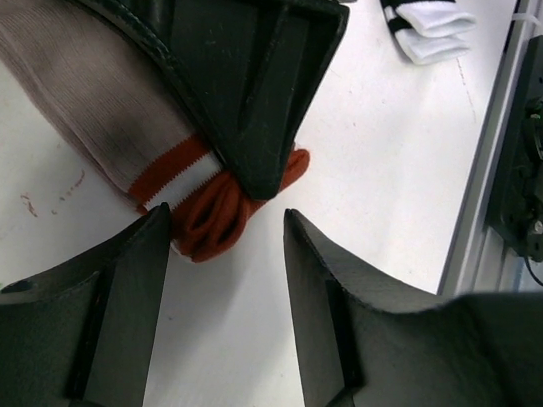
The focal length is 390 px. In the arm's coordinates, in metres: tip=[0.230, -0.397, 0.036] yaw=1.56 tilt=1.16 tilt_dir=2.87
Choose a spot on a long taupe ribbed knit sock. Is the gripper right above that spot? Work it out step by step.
Long taupe ribbed knit sock: pixel (88, 79)
Spot straight below the gripper: (215, 217)
Error right in the image ≈ -0.052 m
Error up in the image ≈ 0.050 m
Image right, in the arm's axes = (cos(yaw), sin(yaw)) = (cos(1.56), sin(1.56)) = (0.011, 1.000)
Image up, in the arm's axes = (-sin(yaw), cos(yaw)) = (-1.000, 0.011)
Move = error right × image right + error up × image up = -0.052 × (0.011, 1.000) + 0.050 × (-1.000, 0.011) = (-0.051, -0.051) m
Goal = tip + move = (0.230, -0.397) + (-0.051, -0.051) = (0.179, -0.448) m
Length of the move = √((-0.051)² + (-0.051)²) = 0.072 m
Lined up (within 0.02 m)? 0.072 ≥ 0.02, so no
